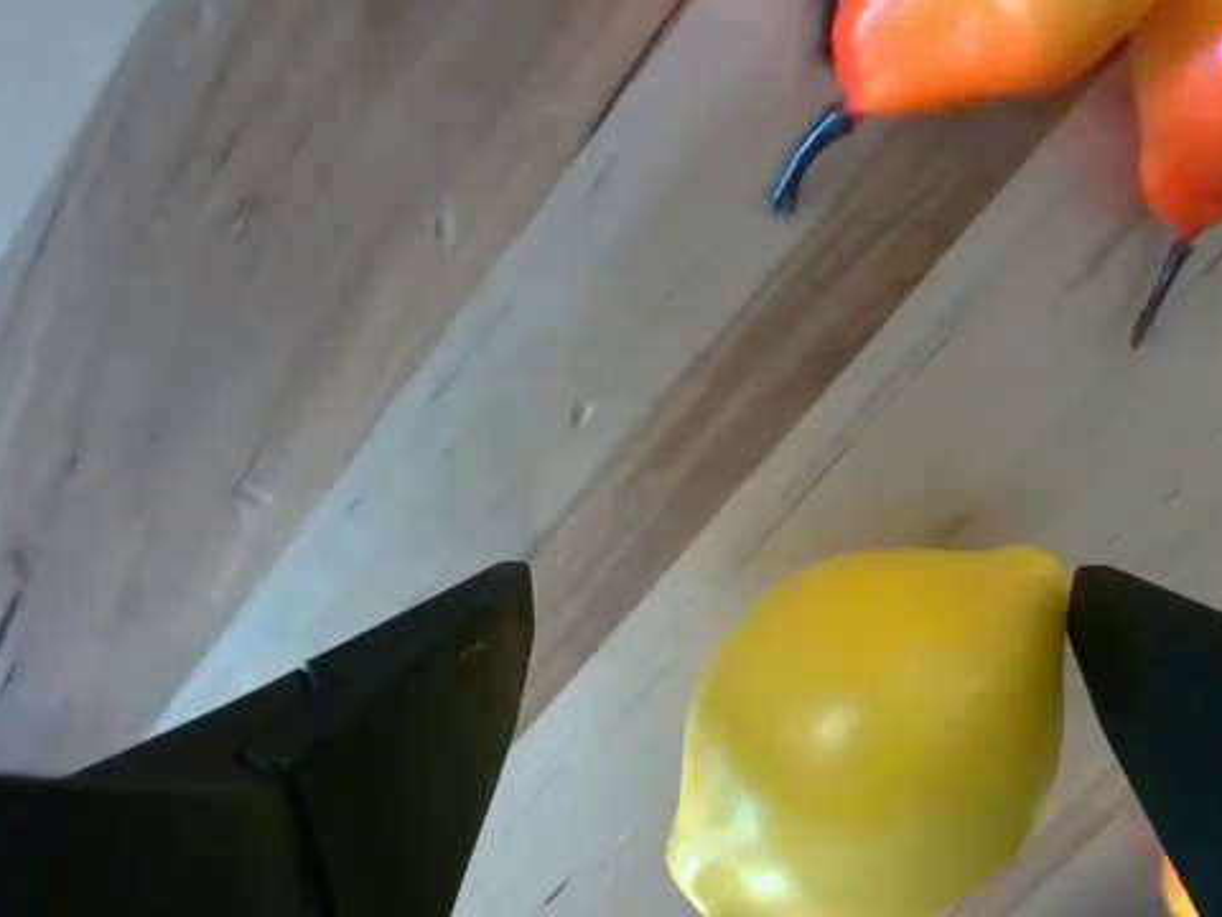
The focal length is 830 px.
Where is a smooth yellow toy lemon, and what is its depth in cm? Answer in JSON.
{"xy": [869, 750], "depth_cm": 9.1}
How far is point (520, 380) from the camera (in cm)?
10.8
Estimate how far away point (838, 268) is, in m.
0.108
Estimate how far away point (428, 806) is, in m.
0.077
